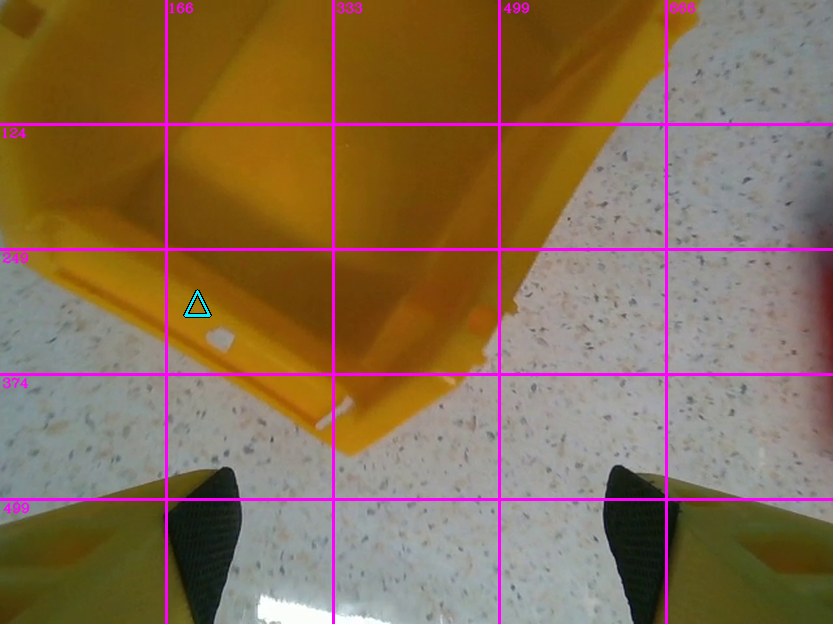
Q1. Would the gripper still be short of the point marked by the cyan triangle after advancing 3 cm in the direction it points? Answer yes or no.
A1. yes

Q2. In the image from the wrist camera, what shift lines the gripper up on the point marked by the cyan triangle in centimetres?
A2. left by 6.4, up by 1.0

